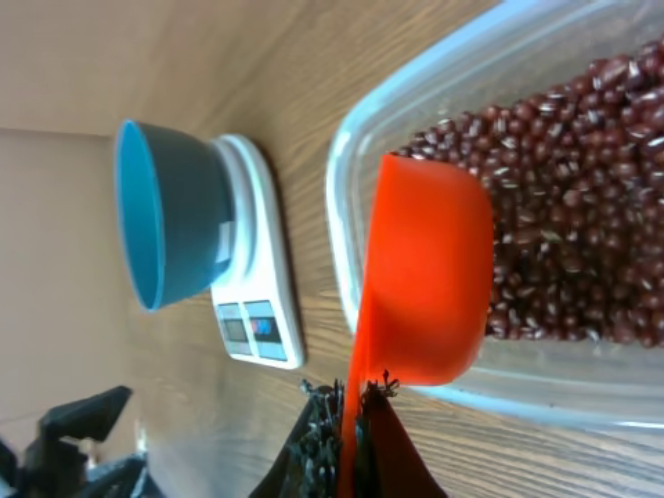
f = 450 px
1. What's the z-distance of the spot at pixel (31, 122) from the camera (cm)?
~91.6 centimeters
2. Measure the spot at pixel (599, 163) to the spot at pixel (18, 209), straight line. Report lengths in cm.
~113.0 centimeters
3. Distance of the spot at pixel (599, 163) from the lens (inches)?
~5.8 inches
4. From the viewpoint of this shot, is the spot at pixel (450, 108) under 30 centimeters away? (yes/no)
yes
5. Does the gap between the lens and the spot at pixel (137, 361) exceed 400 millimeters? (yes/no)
yes
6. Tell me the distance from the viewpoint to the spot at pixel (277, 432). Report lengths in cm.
~45.2 centimeters
